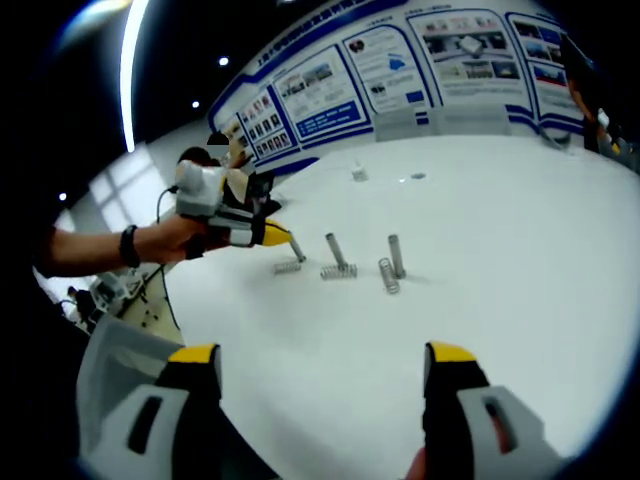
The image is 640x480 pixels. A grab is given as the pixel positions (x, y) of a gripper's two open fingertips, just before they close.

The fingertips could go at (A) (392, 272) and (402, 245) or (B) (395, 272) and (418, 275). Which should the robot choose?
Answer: A

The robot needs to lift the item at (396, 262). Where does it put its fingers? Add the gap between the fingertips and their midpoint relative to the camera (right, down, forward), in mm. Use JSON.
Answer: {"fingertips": [[391, 269], [402, 248]], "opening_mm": 38, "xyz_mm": [87, 12, 236]}

